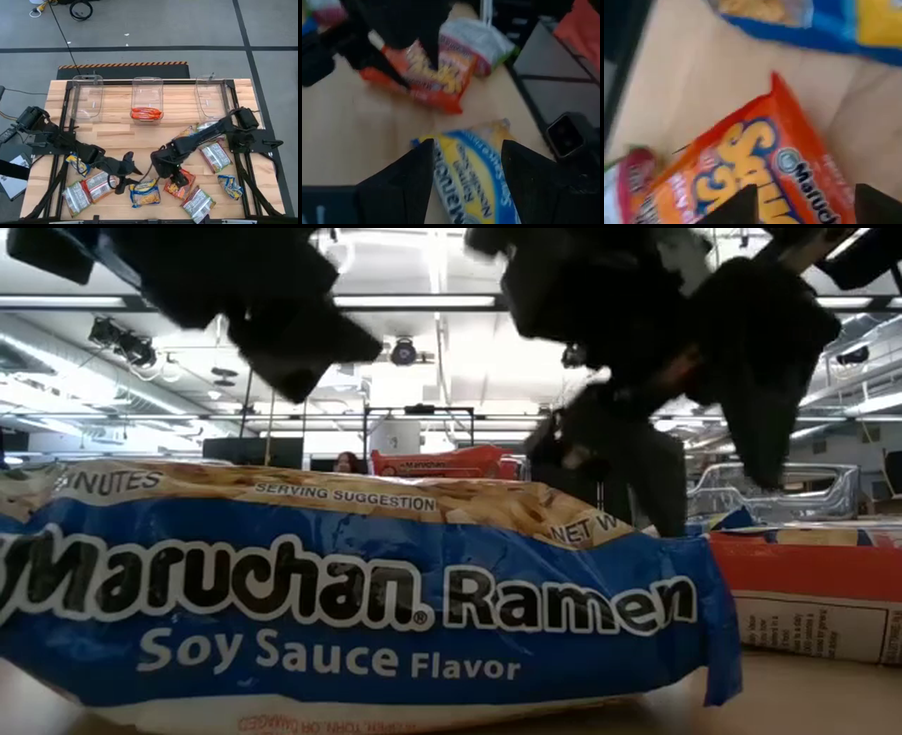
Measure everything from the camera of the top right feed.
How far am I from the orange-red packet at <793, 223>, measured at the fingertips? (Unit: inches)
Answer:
approx. 0.5 in
